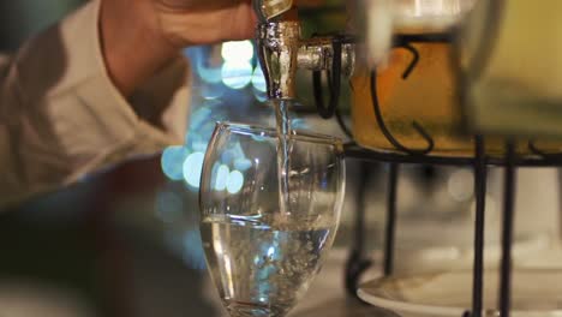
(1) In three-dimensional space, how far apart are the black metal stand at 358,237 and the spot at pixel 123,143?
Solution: 148 mm
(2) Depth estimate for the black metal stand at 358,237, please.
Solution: 875 mm
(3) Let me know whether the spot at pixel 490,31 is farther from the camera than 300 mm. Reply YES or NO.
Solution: YES
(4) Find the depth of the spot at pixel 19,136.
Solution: 905 mm
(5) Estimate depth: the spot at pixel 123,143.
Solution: 878 mm
